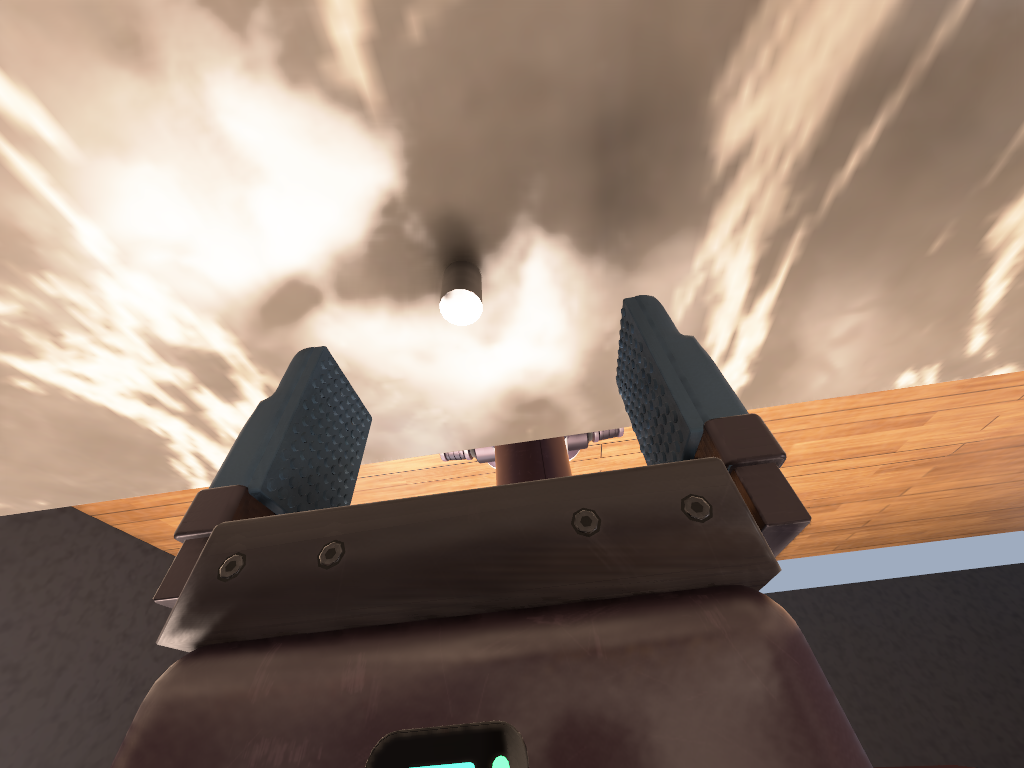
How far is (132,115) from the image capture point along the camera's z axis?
0.111m

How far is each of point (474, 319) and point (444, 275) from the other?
0.023 m

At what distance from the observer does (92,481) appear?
0.772ft

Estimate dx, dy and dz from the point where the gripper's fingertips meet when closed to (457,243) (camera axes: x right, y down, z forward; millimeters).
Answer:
(-11, -48, 14)

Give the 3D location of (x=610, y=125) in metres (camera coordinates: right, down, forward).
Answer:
(0.032, -0.084, 0.121)

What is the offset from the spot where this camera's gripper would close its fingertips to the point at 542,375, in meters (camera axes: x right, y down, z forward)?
(0.027, 0.002, 0.067)

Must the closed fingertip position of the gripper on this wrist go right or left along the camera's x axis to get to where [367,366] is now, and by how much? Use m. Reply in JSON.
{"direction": "left", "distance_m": 0.062}

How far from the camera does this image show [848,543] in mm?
3314

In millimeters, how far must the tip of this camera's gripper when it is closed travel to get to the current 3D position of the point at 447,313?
26

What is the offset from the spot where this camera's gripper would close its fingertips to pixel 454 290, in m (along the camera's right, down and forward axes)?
(-0.010, -0.027, 0.003)

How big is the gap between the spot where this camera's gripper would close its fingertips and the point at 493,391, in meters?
0.074

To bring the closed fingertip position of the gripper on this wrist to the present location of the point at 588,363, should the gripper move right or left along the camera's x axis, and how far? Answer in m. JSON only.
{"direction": "right", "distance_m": 0.050}

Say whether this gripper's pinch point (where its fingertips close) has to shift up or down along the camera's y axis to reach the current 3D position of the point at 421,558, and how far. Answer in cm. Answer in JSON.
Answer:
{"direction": "down", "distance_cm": 3.5}

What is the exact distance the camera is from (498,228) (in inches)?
5.58

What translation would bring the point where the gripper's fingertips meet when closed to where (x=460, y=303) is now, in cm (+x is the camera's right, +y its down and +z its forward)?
(-0.9, -2.3, 0.7)

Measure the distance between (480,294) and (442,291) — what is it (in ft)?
0.047

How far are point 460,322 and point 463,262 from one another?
0.99 inches

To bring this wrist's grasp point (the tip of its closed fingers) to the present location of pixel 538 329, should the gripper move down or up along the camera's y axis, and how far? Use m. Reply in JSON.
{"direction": "up", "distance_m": 0.019}

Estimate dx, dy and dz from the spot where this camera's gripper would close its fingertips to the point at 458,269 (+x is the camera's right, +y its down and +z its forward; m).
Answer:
(-0.010, -0.038, 0.014)

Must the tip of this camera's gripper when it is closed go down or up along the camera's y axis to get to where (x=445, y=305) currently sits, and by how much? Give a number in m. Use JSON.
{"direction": "up", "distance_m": 0.022}
